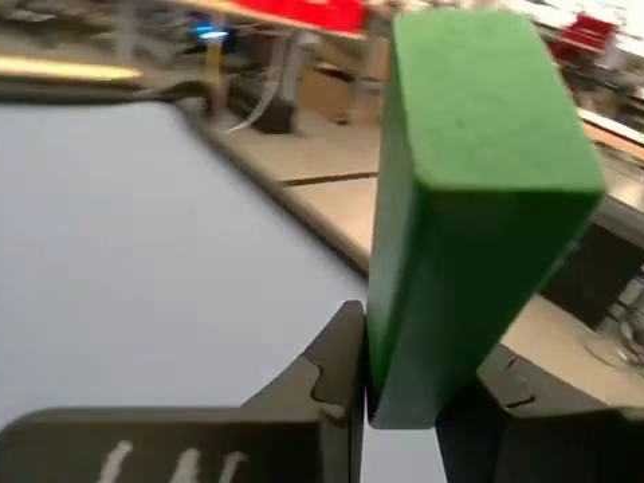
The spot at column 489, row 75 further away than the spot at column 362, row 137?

No

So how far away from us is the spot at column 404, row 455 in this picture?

Approx. 30.1 centimeters

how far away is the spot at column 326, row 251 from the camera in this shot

Approx. 47.2 centimeters

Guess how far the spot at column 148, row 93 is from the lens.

Approx. 63.3 centimeters

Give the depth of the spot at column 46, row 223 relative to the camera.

Approx. 37.7 centimeters

